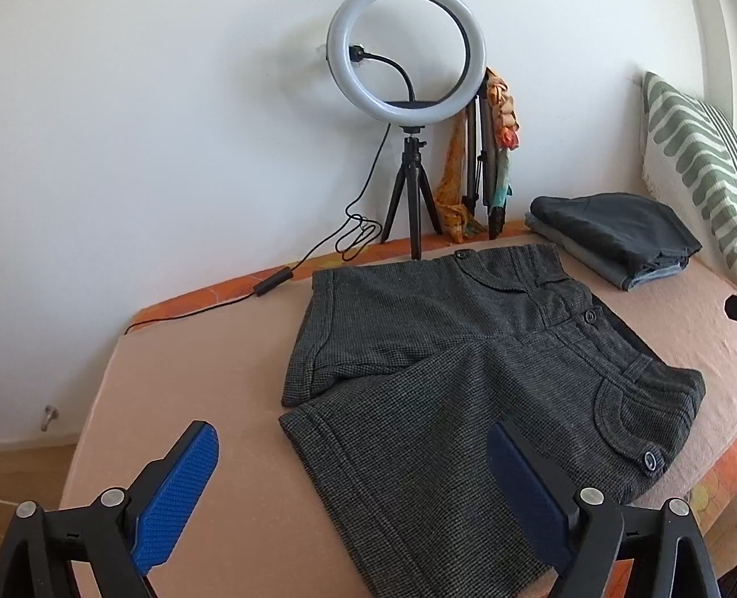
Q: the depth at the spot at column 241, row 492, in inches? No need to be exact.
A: 10 inches.
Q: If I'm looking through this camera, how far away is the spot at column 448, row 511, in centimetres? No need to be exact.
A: 20 centimetres.
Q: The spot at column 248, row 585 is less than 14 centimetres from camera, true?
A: No.
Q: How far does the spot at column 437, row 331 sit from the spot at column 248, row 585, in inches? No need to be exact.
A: 12 inches.
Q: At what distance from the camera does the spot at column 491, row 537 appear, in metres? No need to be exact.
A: 0.19 metres.
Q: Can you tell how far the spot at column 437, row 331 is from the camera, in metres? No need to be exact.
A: 0.37 metres.
